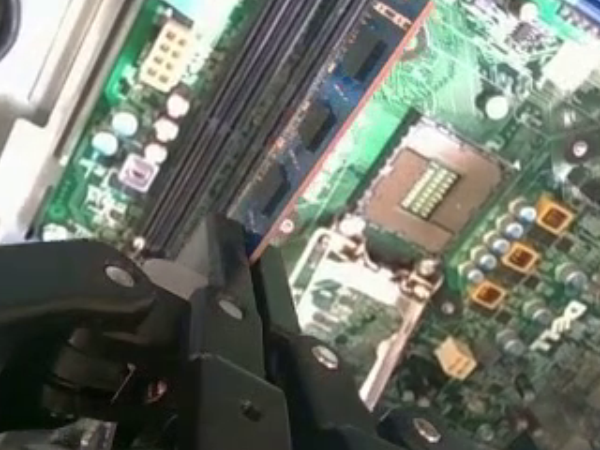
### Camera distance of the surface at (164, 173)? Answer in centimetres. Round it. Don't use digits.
twenty-five centimetres

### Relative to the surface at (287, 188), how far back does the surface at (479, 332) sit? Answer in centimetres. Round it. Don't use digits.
fifteen centimetres

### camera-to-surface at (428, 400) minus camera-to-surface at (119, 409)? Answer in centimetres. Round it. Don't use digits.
twenty-one centimetres

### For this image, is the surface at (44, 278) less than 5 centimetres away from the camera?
no

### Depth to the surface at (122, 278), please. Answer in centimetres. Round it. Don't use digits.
eleven centimetres

